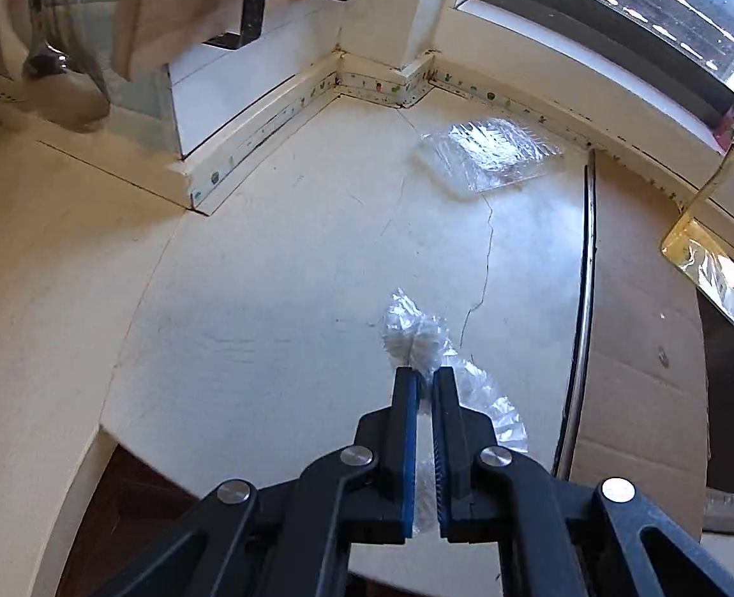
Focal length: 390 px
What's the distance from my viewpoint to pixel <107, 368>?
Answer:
Close to 0.232 meters.
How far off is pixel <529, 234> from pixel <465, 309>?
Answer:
It comes to 0.121 meters.
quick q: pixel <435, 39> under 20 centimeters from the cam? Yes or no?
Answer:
no
